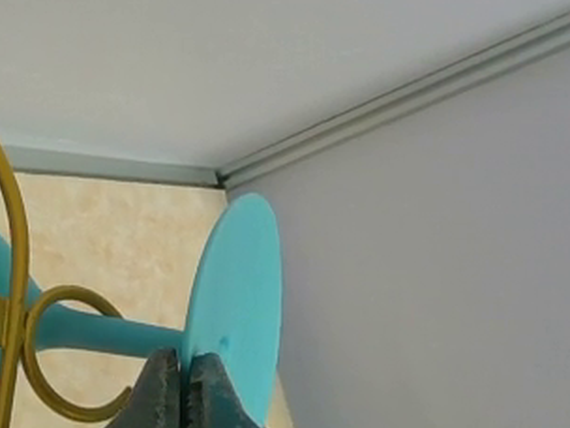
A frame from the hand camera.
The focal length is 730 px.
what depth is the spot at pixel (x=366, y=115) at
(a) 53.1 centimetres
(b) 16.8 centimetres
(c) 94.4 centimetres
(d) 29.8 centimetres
c

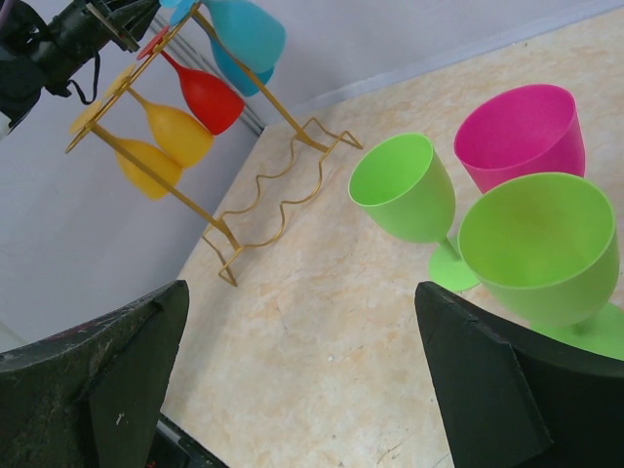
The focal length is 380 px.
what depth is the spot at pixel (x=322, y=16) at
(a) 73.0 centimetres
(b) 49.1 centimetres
a

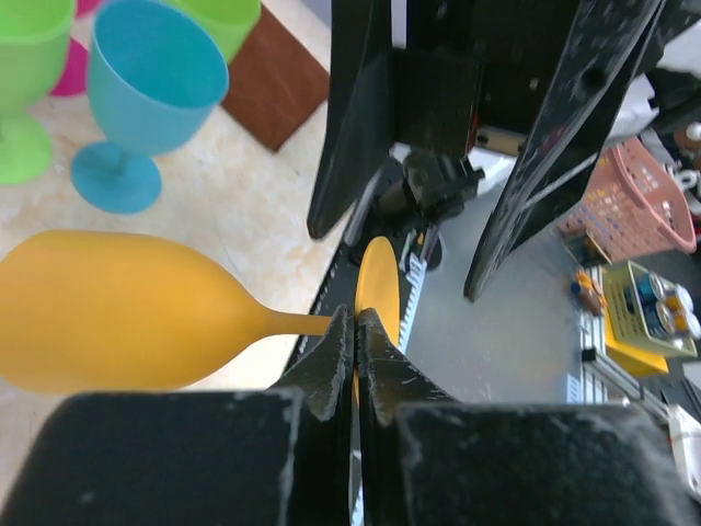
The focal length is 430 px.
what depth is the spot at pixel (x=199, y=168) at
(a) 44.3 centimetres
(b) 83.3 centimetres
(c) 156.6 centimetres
a

